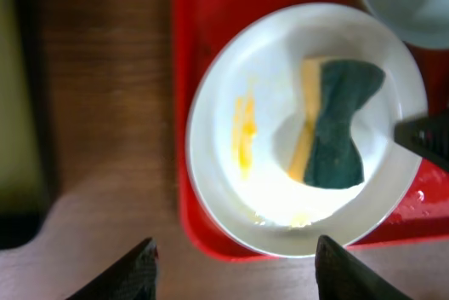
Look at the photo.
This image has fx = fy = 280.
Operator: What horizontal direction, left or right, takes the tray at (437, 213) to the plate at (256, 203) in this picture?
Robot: left
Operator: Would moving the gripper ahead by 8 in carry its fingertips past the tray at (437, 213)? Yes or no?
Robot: Yes.
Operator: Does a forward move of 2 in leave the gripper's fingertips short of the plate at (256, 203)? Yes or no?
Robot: Yes.
